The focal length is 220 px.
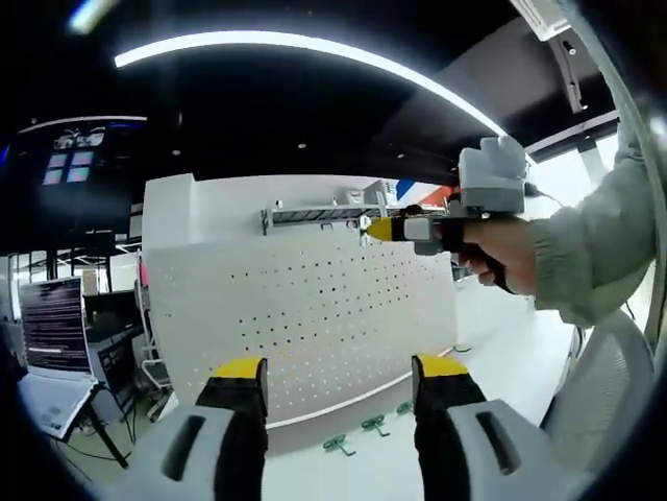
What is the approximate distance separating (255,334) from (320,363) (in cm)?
13.5

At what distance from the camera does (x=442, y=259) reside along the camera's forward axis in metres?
0.561

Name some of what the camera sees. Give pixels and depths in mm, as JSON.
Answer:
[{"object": "white perforated mounting plate", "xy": [313, 313], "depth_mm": 394}]

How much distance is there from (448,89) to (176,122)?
289.0 cm

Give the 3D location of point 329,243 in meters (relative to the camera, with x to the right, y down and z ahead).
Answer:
(-0.015, -0.022, 0.425)

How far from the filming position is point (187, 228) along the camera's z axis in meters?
2.172

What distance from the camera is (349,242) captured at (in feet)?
1.452

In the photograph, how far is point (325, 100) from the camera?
2.086 m

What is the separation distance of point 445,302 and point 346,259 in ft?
1.072

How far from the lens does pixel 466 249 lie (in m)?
0.197

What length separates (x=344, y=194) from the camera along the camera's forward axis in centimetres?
304.1

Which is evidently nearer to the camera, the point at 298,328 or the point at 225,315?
the point at 225,315

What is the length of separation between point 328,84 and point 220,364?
2551mm

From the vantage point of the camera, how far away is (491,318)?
668 mm

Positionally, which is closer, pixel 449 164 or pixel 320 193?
pixel 320 193

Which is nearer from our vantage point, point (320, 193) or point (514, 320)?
point (514, 320)

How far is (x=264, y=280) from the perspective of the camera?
36.5cm

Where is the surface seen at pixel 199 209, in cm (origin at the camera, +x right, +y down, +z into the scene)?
(-182.5, -60.6, 247.0)
